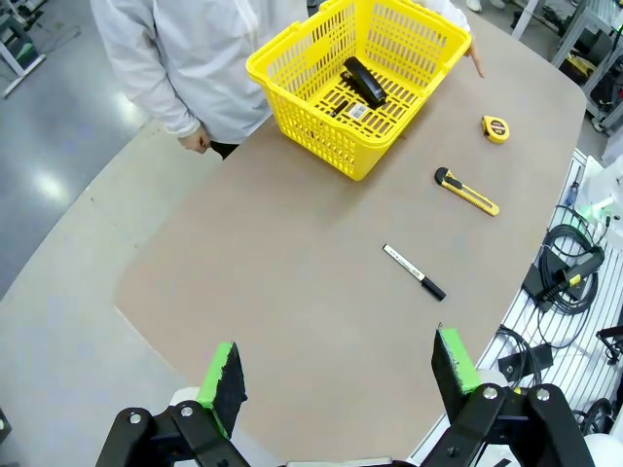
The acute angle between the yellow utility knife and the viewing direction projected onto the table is 53 deg.
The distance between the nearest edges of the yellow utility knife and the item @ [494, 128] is 14 cm.
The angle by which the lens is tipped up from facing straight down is 19 deg.
